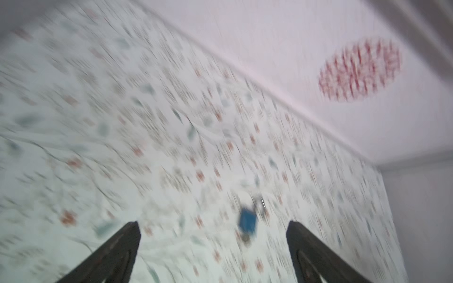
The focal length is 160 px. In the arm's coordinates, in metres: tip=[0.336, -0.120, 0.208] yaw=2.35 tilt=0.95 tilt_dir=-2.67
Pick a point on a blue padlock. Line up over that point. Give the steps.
Blue padlock: pixel (247, 221)
Going straight down, the gripper lands at: (163, 222)
Gap right in the picture ≈ 0.163 m
Gap up in the picture ≈ -0.003 m
Picture right, in the arm's axes = (cos(yaw), sin(yaw)) = (cos(2.35), sin(2.35)) = (-0.703, 0.711)
Picture up, in the arm's axes = (-sin(yaw), cos(yaw)) = (-0.711, -0.703)
Move = gap right * picture right + gap up * picture up = 0.163 * (-0.703, 0.711) + (-0.003) * (-0.711, -0.703) = (-0.112, 0.118) m
New position = tip + move = (0.336, -0.120) + (-0.112, 0.118) = (0.224, -0.002) m
Distance to move = sqrt((-0.112)^2 + 0.118^2) = 0.163 m
Lined up before the move (within 0.02 m)? 0.163 >= 0.02, so no
